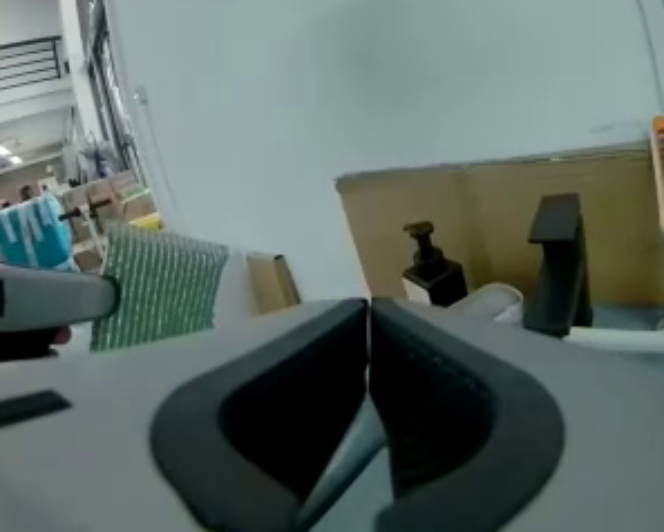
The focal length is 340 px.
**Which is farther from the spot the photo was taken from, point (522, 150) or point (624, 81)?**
point (522, 150)

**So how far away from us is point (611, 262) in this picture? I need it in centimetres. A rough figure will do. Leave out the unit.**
36

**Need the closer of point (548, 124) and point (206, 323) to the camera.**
point (206, 323)

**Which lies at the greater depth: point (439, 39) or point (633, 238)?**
point (439, 39)

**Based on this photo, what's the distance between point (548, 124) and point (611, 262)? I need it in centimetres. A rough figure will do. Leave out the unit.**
20

